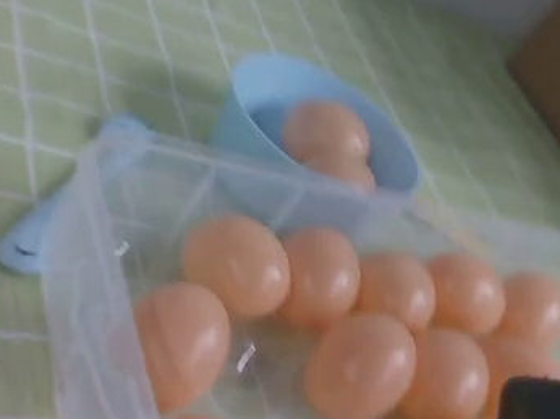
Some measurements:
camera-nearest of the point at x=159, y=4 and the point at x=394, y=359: The point at x=394, y=359.
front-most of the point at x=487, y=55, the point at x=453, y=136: The point at x=453, y=136.
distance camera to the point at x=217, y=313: 35.4 cm.
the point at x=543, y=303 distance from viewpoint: 46.1 cm.
